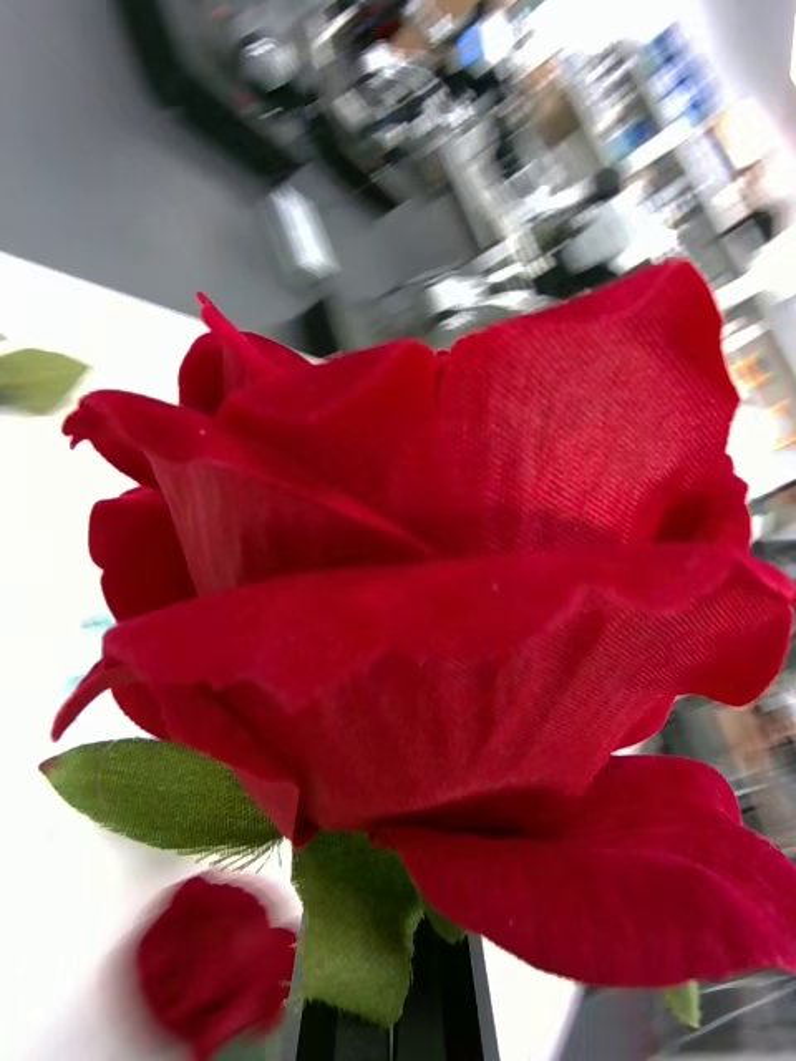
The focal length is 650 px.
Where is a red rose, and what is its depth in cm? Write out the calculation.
Position in the image: (214, 964)
Opposite edges: (161, 911), (274, 1025)
Apparent span = √((274 − 161)² + (1025 − 911)²) = 161 px
Actual span ≈ 7.7 cm
Distance from the camera = focal length × actual span ÷ apparent span = 650 × 7.7 ÷ 161 = 31.1 cm
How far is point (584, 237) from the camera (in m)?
2.15
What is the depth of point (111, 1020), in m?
0.30
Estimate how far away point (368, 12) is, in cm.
365.0
